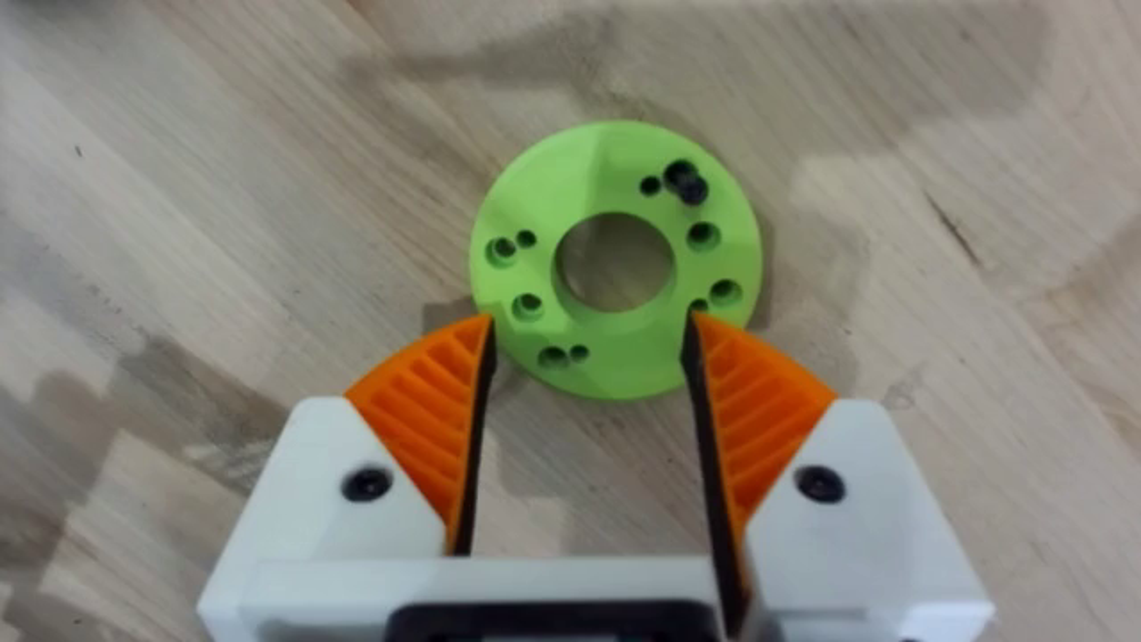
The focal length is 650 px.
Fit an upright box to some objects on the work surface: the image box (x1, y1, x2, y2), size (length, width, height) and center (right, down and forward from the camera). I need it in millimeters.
1. green plastic ring: [469, 121, 763, 399], [85, 82, 20], [13, -20, 205] mm

